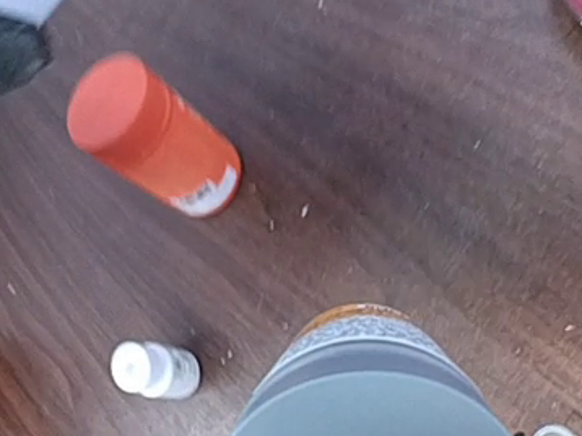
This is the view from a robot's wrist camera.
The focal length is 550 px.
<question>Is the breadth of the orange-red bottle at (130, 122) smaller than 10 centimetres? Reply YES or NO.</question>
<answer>YES</answer>
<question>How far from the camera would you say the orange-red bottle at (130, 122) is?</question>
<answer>about 240 millimetres</answer>
